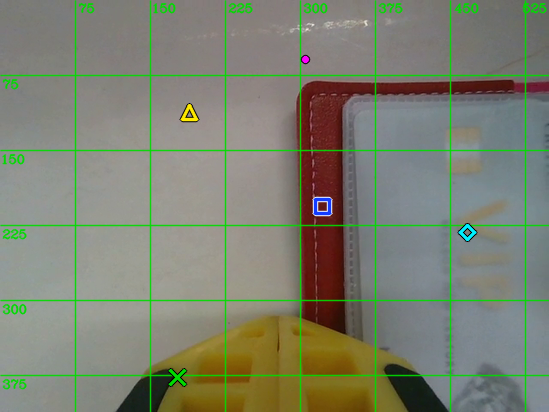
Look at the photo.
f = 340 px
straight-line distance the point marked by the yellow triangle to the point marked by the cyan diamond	0.08m
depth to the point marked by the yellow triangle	0.09m
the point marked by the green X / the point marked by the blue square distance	0.05m
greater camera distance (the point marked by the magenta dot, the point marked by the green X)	the point marked by the magenta dot
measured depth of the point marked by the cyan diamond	0.08m
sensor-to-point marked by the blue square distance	0.08m
